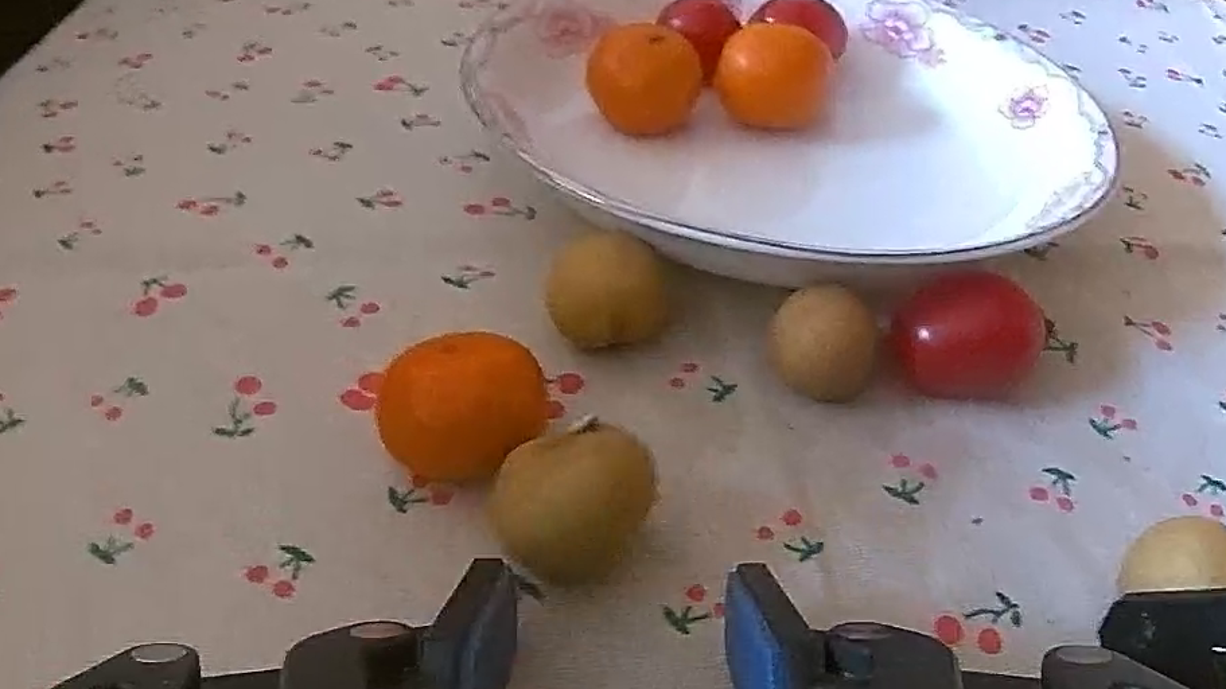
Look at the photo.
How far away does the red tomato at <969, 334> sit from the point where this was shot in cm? 21.2
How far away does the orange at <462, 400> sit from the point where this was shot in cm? 18.3
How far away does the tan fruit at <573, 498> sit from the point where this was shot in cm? 16.7
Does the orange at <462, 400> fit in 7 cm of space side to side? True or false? True.
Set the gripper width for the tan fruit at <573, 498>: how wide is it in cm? 2.6
